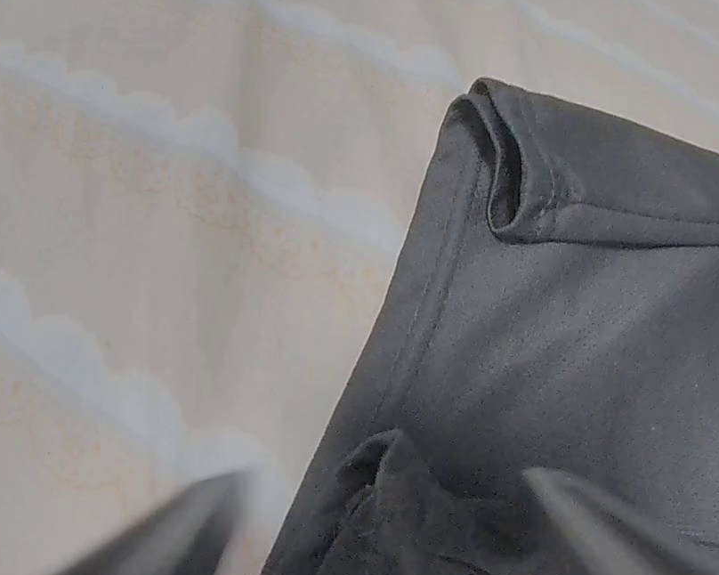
In this image, which is closer: the spot at pixel column 518, row 371 or the spot at pixel column 9, row 86? the spot at pixel column 518, row 371
Which is the more faraway one, the spot at pixel column 537, row 7 or the spot at pixel column 54, row 243? the spot at pixel column 537, row 7
What distance is the spot at pixel column 44, row 113 from the camera at (centimetres)? 14.1cm
is the camera less than 6cm away from the spot at pixel column 53, row 214
True or false? false
How far away does the spot at pixel column 693, row 424 sit from the point where this was shot (centimetres)? 11.3cm
